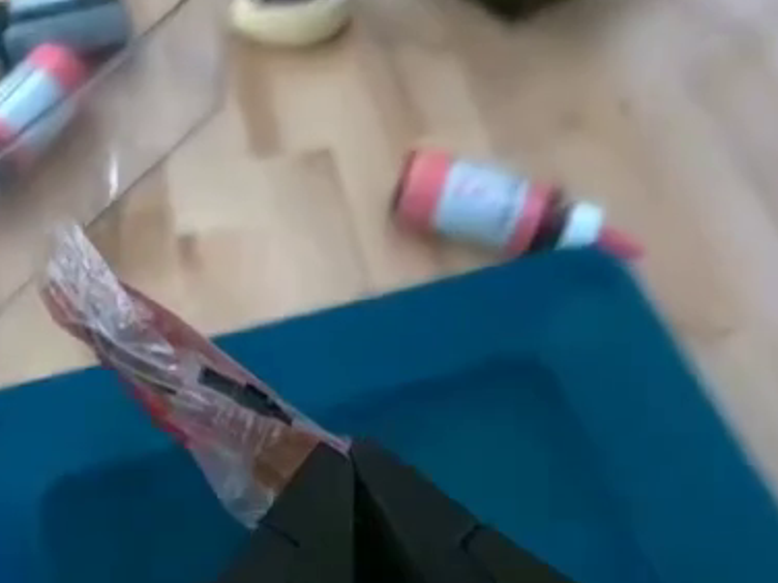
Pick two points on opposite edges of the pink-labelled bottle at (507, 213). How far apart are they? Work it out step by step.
True size ~ 12.0 cm
Edge pixels: (399, 182), (640, 251)
Size in the image = sqrt((640 - 399)**2 + (251 - 182)**2) = 251 px
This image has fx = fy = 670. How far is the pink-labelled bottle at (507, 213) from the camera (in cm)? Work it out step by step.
Distance from the camera = focal length * true size / size in the image = 670 * 12.0 / 251 = 32.0 cm
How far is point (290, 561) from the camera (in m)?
0.065
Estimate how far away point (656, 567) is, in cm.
26.6
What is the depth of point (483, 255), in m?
0.336
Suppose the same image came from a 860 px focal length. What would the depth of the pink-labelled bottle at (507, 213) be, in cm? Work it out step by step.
Distance from the camera = focal length * true size / size in the image = 860 * 12.0 / 251 = 41.1 cm
